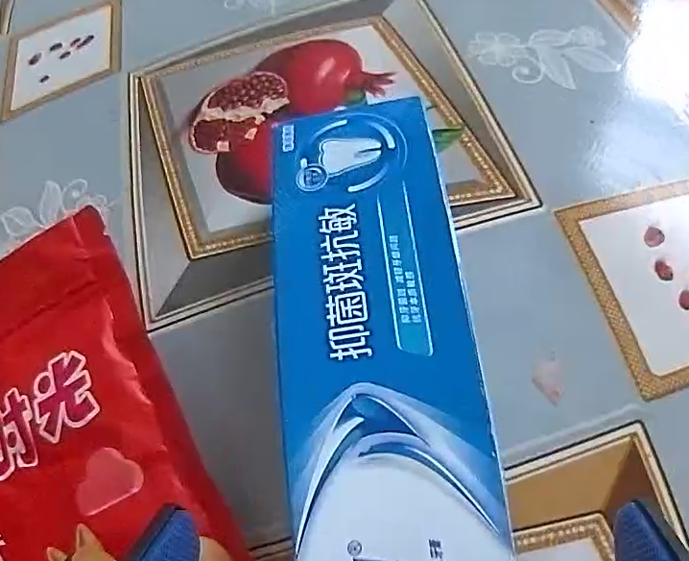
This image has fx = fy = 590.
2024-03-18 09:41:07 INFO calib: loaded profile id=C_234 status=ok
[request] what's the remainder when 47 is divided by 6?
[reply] The remainder is 5, since 6 times 7 is 42.
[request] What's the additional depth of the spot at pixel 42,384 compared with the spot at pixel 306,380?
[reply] 3.0 cm
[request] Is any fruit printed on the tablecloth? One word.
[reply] Yes
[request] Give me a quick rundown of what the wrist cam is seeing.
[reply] A blue and white box with Chinese text and a tooth graphic lies on a patterned tablecloth, with a shiny red package to its left. The cloth is printed with pomegranates and gold-edged frames. Two dark blue gripper tips show at the bottom edge.
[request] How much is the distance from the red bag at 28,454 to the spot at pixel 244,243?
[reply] 9.4 cm
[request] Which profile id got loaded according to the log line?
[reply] The loaded profile id is C_234.
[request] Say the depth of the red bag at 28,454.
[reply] 15.0 cm
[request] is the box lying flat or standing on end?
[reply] Lying flat
